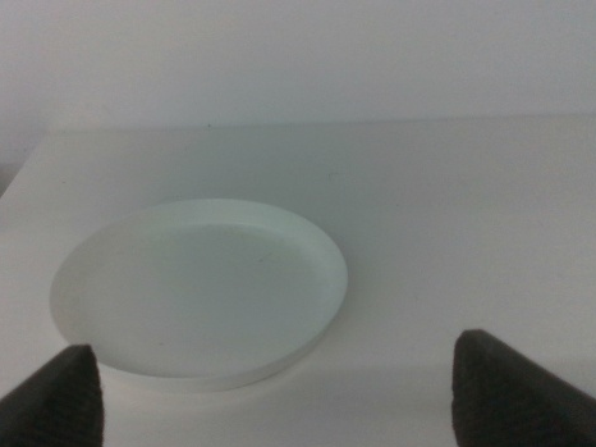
Question: How far is the white bowl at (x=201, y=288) from the end effector fingertips? Measure in meters.
Answer: roughly 0.264 m

